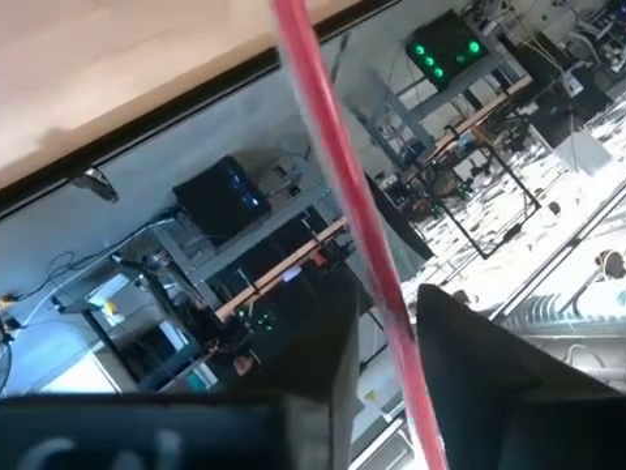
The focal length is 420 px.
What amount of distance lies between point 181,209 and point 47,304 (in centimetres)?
122.0

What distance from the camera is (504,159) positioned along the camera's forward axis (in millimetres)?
3867

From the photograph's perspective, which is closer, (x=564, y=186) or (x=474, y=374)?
(x=474, y=374)

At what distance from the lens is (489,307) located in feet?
12.639

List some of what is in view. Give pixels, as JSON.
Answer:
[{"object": "straw", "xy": [348, 196]}]

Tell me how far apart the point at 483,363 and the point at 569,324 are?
4074 mm

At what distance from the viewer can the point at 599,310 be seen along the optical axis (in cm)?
324.3

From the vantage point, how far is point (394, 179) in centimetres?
389.8

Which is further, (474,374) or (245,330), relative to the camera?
(245,330)

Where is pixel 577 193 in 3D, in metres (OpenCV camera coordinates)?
(2.490, -0.388, 3.791)

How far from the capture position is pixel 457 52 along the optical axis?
10.725 ft

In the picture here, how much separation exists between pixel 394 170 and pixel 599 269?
6.599 feet

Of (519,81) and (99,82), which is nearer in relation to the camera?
(99,82)

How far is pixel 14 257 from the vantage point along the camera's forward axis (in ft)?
7.793

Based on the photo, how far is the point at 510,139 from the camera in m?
3.784

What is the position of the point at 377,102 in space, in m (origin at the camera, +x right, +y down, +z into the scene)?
(0.597, -1.213, 3.825)

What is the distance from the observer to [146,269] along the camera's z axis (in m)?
3.428

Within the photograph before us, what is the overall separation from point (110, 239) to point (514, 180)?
3438 mm
